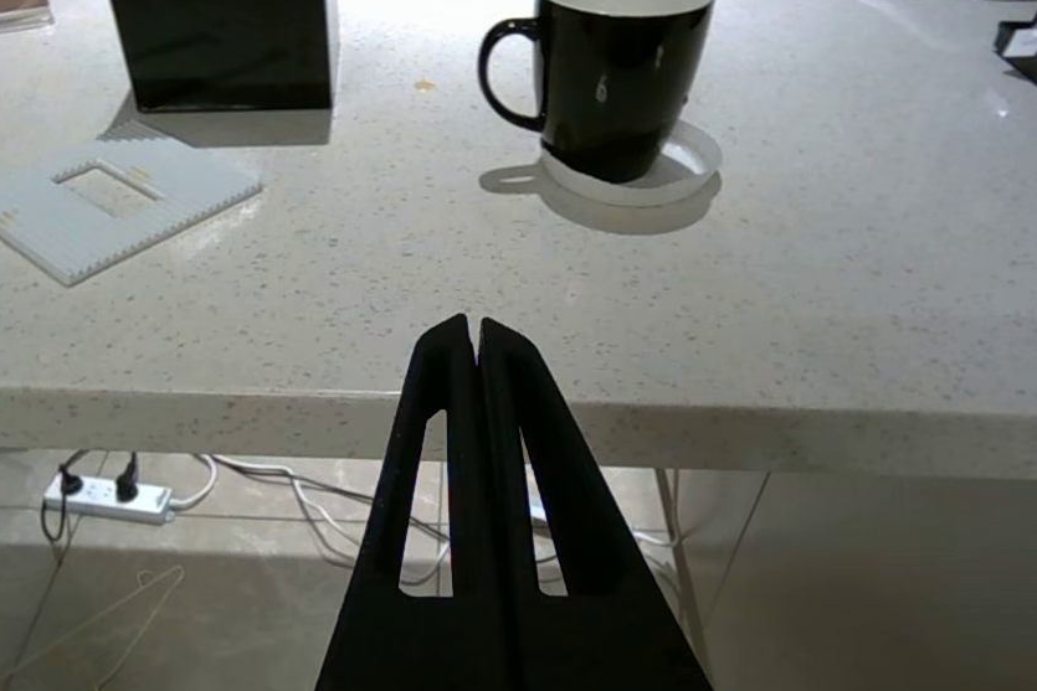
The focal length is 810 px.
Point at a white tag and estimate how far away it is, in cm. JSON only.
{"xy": [1030, 39], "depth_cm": 56.4}
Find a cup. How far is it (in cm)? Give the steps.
Pixel: (616, 29)
Edges: (498, 23), (687, 91)
Apparent span = sqrt((687 - 498)**2 + (91 - 23)**2) = 201 px
True span ~ 10.8 cm
Distance from the camera = focal length * true span / apparent span = 810 * 10.8 / 201 = 43.5 cm
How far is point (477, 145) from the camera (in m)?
0.506
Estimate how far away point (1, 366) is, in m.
0.356
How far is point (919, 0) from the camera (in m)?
0.696
